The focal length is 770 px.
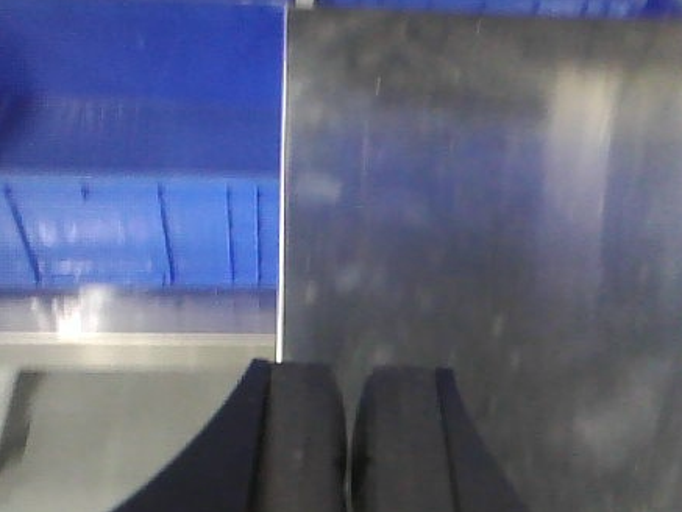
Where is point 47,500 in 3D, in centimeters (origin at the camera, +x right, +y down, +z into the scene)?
(-41.1, 34.2, 109.0)

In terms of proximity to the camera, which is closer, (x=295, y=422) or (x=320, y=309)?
(x=295, y=422)

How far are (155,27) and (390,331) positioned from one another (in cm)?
74.1

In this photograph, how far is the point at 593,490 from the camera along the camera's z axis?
0.293 meters

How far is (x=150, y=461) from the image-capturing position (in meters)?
1.139

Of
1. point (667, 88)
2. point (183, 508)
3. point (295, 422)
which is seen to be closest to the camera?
point (183, 508)

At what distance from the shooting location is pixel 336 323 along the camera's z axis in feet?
1.088

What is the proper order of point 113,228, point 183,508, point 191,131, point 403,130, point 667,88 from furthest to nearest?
point 191,131 → point 113,228 → point 667,88 → point 403,130 → point 183,508

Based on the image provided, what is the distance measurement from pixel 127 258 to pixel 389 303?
0.520m

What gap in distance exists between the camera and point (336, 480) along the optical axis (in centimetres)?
9.5

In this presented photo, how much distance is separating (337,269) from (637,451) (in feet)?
0.473

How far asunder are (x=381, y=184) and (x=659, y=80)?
203 millimetres

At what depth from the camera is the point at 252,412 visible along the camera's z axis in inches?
4.08

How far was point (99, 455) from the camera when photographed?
1.141 m

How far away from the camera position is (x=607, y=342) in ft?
1.112

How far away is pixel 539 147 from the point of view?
42.3cm

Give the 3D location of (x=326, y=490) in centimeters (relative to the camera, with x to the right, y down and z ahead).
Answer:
(-0.2, 2.8, 9.3)

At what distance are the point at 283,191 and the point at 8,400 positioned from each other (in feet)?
3.257

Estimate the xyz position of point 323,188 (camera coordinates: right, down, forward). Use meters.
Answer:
(-0.009, -0.034, 0.389)

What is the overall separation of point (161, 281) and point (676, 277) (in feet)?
1.915

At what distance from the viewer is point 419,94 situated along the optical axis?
1.466ft

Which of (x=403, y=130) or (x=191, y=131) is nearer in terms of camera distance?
(x=403, y=130)

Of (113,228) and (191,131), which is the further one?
(191,131)
